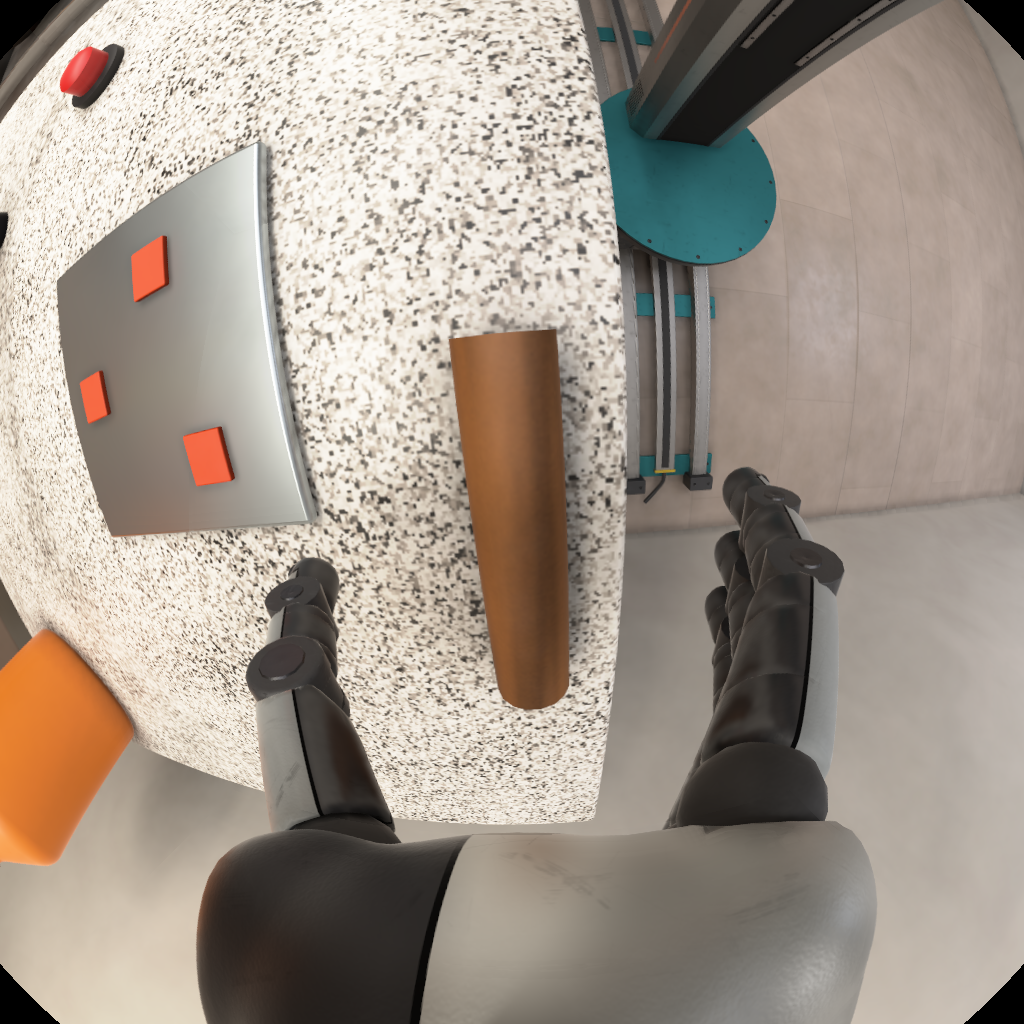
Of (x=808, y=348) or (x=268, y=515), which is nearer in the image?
(x=268, y=515)

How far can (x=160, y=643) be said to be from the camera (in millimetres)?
231

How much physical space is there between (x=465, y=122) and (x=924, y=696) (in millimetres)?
1020

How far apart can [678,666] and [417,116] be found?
2.686 feet

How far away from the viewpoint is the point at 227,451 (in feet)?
0.512

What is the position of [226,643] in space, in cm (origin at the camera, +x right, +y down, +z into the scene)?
(-19.2, 8.9, 22.1)

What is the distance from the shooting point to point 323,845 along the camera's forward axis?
3.3cm

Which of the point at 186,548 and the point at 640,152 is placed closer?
the point at 186,548

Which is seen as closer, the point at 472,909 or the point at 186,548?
the point at 472,909

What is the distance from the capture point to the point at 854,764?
40.4cm

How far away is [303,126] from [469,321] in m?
0.123

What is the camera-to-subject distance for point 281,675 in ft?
0.257

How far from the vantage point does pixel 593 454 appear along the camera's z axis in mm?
163

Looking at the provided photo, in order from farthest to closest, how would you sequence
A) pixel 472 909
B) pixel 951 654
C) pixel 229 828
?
pixel 951 654, pixel 229 828, pixel 472 909

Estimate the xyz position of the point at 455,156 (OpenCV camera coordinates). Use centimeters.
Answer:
(-2.1, -13.4, 11.4)

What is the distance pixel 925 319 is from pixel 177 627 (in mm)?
1962

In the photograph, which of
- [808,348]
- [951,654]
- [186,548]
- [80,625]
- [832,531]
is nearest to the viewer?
[186,548]

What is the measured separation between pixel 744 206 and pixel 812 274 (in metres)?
0.459

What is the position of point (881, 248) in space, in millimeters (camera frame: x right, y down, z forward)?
(1189, -848, 740)

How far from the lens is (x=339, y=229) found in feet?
0.412

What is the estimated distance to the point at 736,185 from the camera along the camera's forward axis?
1.863ft

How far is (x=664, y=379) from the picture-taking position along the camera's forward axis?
967 mm

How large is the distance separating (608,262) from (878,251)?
149.0cm
